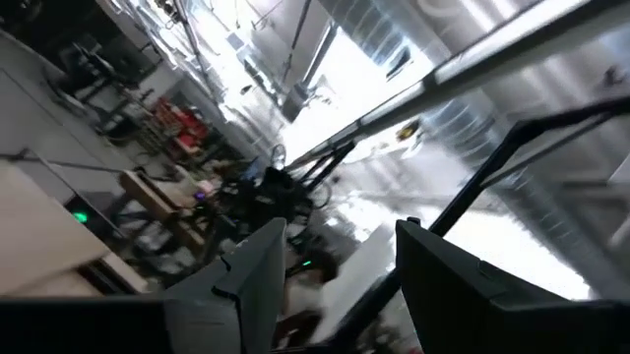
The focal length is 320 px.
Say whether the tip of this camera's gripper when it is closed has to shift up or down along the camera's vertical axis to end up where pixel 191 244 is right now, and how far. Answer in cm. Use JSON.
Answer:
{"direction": "down", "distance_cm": 32.6}

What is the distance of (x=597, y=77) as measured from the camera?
1943 millimetres

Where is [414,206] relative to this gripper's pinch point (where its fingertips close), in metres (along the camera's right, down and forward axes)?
(1.542, 0.414, 4.943)

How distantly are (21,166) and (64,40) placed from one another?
10.929 ft

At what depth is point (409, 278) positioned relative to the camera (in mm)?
91

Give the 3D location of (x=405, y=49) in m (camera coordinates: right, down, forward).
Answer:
(0.671, -0.992, 2.420)

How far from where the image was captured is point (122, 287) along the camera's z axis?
724mm

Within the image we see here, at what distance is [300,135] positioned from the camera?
5728 mm

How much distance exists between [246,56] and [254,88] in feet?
1.755

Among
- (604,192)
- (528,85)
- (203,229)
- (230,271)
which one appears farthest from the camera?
(604,192)

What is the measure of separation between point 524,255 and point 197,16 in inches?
231.01

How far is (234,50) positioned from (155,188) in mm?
4291

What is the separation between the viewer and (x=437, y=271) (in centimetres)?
7.5

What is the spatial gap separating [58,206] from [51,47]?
6154 mm

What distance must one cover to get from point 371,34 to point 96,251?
253.5 centimetres

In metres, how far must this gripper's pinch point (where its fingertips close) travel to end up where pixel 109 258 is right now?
0.893

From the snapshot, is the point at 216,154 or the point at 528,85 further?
the point at 216,154

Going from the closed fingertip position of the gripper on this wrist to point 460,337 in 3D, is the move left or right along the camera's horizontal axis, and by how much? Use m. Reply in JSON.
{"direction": "right", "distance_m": 0.020}

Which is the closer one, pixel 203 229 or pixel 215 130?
pixel 203 229

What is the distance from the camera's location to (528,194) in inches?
108.58

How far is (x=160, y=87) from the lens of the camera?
5332 millimetres

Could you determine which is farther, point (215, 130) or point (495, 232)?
point (215, 130)

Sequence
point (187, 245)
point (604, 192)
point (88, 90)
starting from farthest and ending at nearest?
point (88, 90) → point (604, 192) → point (187, 245)

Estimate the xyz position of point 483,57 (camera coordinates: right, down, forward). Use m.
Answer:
(0.807, -0.592, 1.530)

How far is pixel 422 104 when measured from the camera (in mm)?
2148

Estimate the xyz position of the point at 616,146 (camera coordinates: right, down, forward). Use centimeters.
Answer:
(213.6, -24.0, 224.8)

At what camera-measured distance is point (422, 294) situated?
83mm
